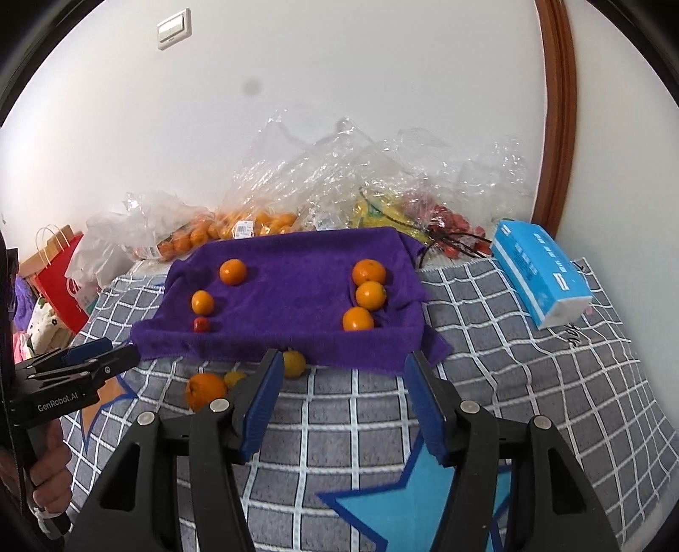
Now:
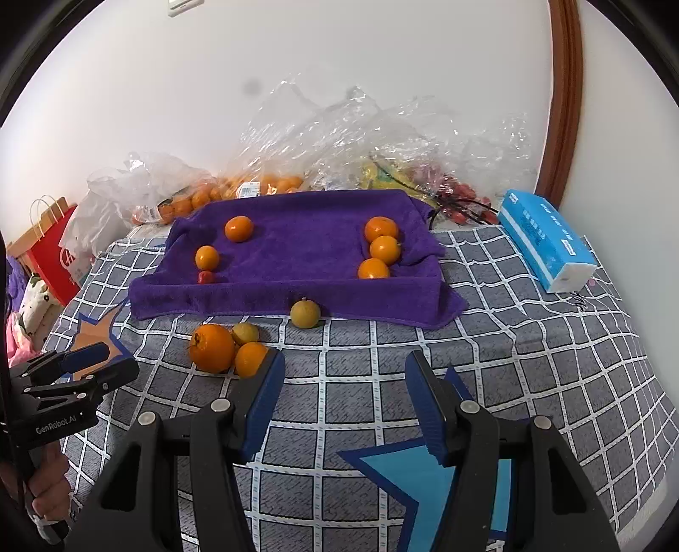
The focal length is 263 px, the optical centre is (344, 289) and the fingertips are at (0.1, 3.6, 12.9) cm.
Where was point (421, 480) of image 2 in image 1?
[391, 522]
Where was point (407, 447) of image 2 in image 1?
[380, 491]
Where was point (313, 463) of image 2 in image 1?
[294, 502]
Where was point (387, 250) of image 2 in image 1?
[372, 296]
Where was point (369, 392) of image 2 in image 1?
[348, 439]
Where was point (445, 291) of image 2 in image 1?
[430, 336]
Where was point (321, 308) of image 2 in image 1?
[306, 357]
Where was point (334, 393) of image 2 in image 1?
[315, 440]
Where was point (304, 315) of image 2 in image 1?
[290, 364]
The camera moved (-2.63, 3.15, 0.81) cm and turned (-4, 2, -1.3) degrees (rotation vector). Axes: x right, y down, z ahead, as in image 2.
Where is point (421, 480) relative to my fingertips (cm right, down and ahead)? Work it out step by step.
Same point in image 1: (391, 522)
Lens distortion: too large to triangulate
Estimated depth ≈ 13.9 cm
Right of the camera ≈ 5.3 cm
Down from the camera ≈ 13.1 cm
From the fingertips = (right, down, depth) - fingertips = (5.3, 13.1, 13.9) - (0.1, 3.6, 12.9) = (5.2, 9.5, 1.0) cm
Would the fingertips close on that exact spot? no
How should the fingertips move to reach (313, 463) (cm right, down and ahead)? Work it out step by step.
Same point in image 1: (294, 502)
Lens distortion: too large to triangulate
Estimated depth ≈ 15.1 cm
Right of the camera ≈ -2.1 cm
Down from the camera ≈ 12.0 cm
From the fingertips = (right, down, depth) - fingertips = (-2.1, 12.0, 15.1) - (0.1, 3.6, 12.9) = (-2.2, 8.4, 2.2) cm
Would the fingertips close on that exact spot? no
